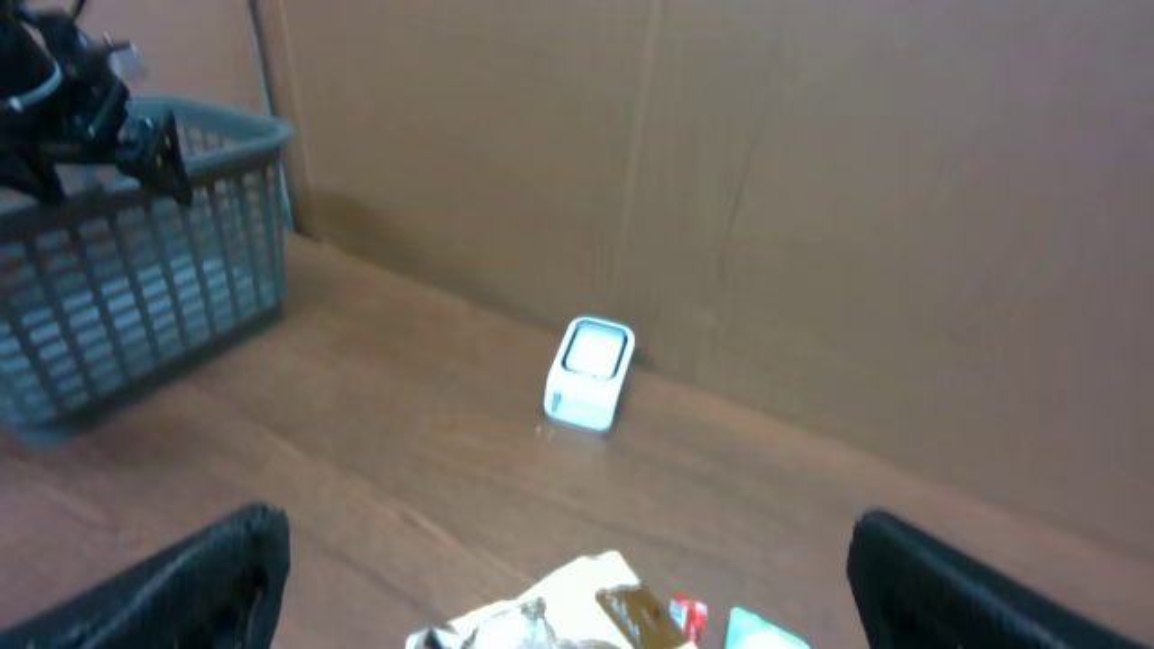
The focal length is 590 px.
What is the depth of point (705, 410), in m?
0.79
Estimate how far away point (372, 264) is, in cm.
105.3
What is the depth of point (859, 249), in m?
0.64
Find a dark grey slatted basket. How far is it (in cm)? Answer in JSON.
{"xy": [141, 278], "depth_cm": 64.2}
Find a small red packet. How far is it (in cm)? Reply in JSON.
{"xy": [687, 610], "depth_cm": 53.9}
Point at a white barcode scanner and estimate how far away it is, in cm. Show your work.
Location: (595, 352)
Opposite edges: (573, 423), (603, 319)
Apparent size = √((603 − 573)² + (423 − 319)²) = 108 px
Real size ≈ 14.1 cm
Depth = focal length × real size / apparent size = 590 × 14.1 / 108 = 77.0 cm
